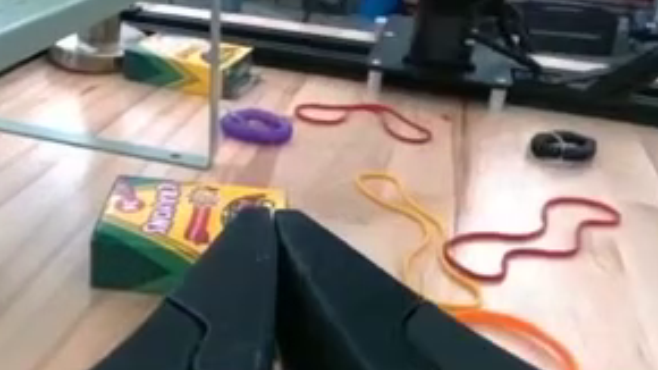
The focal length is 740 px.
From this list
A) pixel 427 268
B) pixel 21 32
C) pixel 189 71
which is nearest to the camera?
pixel 21 32

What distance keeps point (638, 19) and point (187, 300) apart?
14.417 feet

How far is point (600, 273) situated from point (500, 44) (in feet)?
1.096

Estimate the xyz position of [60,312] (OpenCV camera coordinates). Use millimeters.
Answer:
(-128, 61, 339)

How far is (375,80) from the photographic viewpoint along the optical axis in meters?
0.686

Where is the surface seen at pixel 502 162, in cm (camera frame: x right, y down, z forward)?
(12.4, -1.8, 56.7)

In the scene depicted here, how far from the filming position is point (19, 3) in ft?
0.833

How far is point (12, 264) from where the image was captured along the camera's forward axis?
36.7cm

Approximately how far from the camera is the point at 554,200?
0.515 m

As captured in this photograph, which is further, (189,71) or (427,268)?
(189,71)

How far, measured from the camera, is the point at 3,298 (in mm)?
341

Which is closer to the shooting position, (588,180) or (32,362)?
(32,362)

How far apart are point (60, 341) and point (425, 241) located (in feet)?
0.713

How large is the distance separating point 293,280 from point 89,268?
1.025 ft

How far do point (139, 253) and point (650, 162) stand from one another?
0.417m

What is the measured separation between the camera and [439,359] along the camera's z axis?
6.6 cm

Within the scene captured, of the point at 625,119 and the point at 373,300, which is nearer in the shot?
the point at 373,300

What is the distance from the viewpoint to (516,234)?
466 mm

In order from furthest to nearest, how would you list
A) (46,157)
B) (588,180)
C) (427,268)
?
(588,180)
(46,157)
(427,268)

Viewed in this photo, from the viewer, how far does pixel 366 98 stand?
662 mm

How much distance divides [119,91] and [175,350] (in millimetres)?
574

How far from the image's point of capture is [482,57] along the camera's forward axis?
2.349 ft

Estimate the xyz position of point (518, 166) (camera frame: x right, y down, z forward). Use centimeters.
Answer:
(13.4, -1.5, 56.2)
